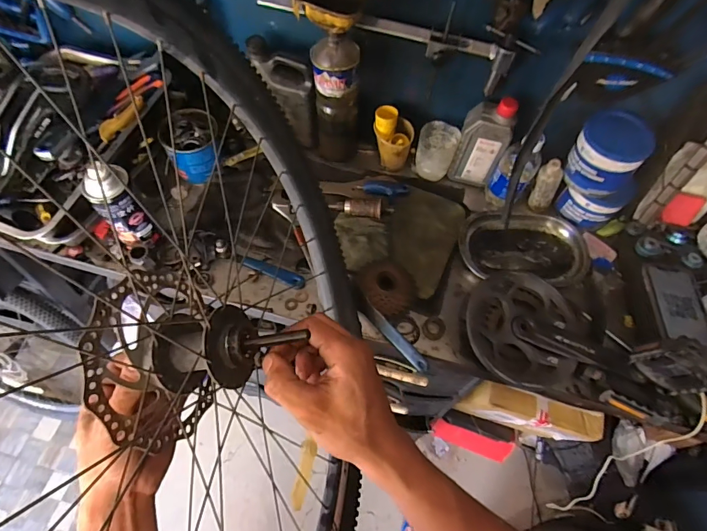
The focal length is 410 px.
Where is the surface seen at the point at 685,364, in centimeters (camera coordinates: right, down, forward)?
(41.5, 12.4, 51.6)

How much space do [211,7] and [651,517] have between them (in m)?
1.496

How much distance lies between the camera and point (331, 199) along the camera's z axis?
30.38 inches

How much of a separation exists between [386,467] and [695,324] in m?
0.584

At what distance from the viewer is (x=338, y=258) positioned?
0.616m

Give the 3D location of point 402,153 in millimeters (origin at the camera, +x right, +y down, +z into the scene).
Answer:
(90, -207, 759)

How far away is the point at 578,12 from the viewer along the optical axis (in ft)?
1.552

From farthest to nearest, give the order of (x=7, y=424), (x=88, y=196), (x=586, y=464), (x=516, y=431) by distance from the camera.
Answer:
(x=7, y=424) > (x=516, y=431) > (x=586, y=464) > (x=88, y=196)

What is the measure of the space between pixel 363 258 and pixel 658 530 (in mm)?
1031

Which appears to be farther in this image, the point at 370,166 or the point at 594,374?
the point at 370,166

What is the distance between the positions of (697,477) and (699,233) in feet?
1.958

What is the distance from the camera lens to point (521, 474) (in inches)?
50.77

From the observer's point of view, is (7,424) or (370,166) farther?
(7,424)

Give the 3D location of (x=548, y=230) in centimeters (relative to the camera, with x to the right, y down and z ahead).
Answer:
(35.8, -6.4, 75.8)

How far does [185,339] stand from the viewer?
0.347m

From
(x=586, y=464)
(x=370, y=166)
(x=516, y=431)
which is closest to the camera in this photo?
(x=370, y=166)

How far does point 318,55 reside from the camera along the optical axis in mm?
636

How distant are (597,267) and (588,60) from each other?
13.13 inches

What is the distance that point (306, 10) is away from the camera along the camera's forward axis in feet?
1.786

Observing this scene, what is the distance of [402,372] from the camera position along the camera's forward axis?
72.6cm

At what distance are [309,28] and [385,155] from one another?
0.813ft

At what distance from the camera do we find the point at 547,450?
1135 mm

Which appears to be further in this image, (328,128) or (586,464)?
(586,464)
